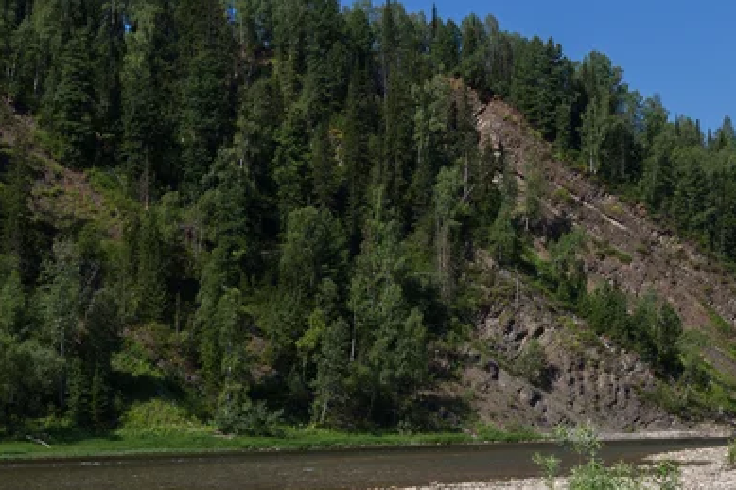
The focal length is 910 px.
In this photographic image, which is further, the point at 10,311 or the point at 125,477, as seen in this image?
the point at 10,311

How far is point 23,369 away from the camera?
212 ft

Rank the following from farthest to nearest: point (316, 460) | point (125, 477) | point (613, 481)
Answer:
point (316, 460) > point (125, 477) > point (613, 481)

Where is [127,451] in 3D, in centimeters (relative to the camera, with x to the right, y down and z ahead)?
(-1624, 1400, 6302)

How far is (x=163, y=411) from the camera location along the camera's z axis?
73.4m

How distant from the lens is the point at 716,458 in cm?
4328

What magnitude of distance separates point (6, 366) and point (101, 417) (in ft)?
29.6

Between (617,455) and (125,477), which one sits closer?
(125,477)

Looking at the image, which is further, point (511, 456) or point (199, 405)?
point (199, 405)

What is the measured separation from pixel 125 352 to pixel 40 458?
24306mm

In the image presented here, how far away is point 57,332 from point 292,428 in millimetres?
20553

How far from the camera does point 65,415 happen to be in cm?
6847

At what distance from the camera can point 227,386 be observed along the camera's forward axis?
7613cm

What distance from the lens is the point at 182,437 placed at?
68.9 m

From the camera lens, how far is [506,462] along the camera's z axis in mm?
52518

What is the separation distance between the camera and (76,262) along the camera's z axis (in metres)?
76.7

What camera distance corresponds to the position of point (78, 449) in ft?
205

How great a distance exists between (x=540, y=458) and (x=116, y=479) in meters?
32.3

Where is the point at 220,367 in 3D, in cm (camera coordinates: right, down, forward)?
(-1277, 1071, 8017)

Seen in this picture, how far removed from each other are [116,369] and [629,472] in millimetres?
69516

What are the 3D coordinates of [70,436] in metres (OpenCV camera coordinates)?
(-20.94, 13.53, 66.00)

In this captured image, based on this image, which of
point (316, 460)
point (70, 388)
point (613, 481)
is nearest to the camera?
point (613, 481)

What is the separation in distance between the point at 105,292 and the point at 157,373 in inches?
333
